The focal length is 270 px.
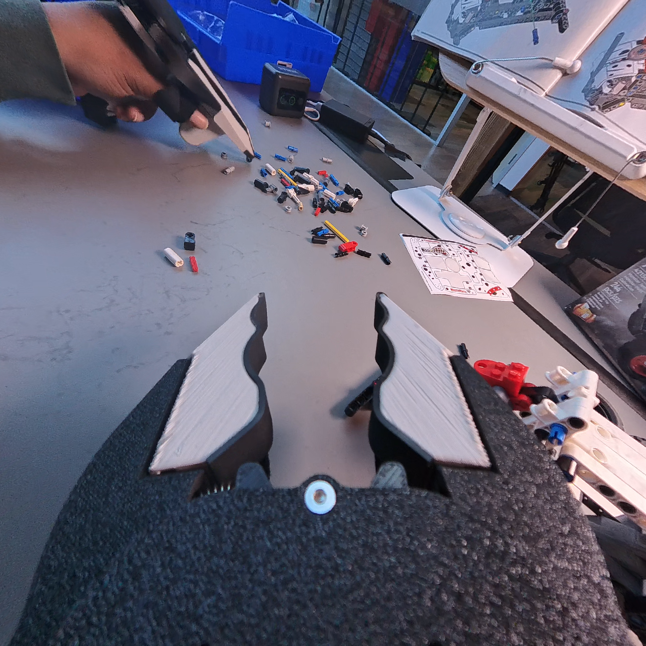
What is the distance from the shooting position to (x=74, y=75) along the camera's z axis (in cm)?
23.8

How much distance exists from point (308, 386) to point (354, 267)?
0.489 ft

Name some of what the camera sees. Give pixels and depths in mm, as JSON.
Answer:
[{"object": "instruction book", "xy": [524, 38], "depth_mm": 289}, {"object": "sticker sheet", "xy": [454, 267], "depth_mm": 350}, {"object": "blue bin", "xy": [265, 38], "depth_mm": 489}, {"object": "white stand", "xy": [465, 223], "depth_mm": 426}]

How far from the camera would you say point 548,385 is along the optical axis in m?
0.273

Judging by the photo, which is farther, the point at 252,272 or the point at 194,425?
the point at 252,272

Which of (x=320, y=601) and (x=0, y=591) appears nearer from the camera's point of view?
(x=320, y=601)

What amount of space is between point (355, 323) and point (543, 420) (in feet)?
0.474

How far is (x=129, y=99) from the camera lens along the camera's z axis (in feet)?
0.897

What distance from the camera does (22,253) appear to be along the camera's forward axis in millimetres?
183

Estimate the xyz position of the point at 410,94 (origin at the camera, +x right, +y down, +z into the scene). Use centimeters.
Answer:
(134.1, -351.0, 416.1)

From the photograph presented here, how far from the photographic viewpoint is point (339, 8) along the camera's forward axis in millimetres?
4110

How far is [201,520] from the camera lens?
0.158ft

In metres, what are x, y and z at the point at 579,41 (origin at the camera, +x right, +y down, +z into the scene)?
(0.255, -0.279, 0.269)

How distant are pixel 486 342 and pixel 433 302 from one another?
0.221 feet

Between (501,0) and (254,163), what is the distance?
326 mm

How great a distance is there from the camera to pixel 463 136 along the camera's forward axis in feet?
13.195

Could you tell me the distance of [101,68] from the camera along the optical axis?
0.784 feet

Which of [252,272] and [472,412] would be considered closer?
[472,412]
